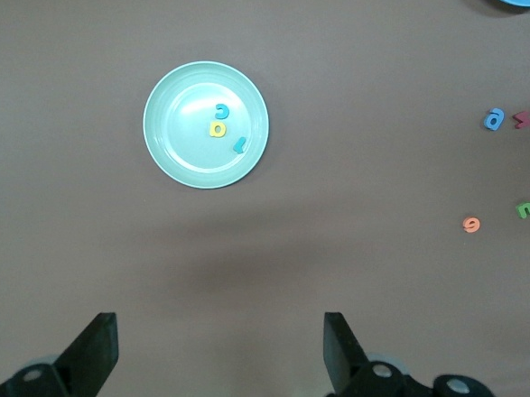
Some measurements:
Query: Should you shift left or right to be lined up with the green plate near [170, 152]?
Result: Left.
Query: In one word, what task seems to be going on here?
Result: Sorting
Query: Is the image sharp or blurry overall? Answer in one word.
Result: Sharp
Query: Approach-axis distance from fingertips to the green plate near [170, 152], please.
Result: 412 millimeters.
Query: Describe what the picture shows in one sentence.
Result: Two dark gripper fingers reach in from the bottom over a grey-brown surface, where a turquoise plate holds three small colourful pieces and a few more pieces lie loose on the right, with a bit of a blue object in the top right corner.
